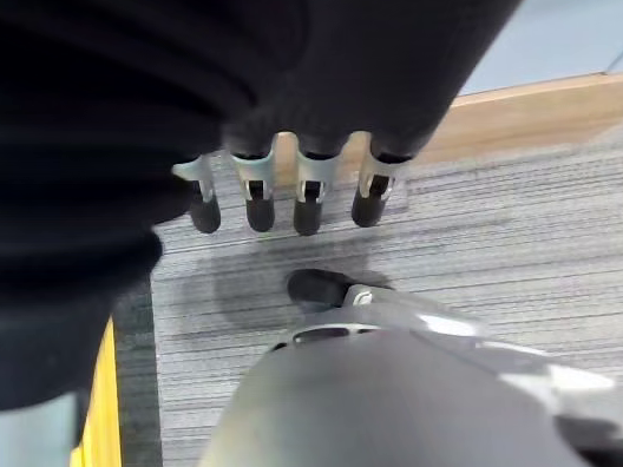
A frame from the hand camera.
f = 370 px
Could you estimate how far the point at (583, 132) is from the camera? 53 cm
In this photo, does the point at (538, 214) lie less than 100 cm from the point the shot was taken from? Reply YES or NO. YES
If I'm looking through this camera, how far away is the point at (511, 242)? 59 cm
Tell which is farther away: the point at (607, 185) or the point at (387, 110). the point at (607, 185)
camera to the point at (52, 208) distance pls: 5 cm
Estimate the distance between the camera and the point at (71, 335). 8 cm
